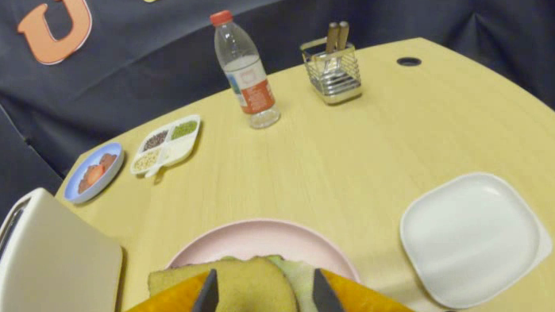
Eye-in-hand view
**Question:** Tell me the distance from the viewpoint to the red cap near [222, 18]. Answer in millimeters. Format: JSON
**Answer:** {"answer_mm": 317}

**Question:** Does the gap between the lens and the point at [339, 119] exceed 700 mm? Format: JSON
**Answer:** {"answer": false}

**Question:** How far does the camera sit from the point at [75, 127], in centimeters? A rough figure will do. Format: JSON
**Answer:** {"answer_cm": 70}

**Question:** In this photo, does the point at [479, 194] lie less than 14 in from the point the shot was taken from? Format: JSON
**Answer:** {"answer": true}

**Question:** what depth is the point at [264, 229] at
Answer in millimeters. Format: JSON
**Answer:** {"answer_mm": 248}

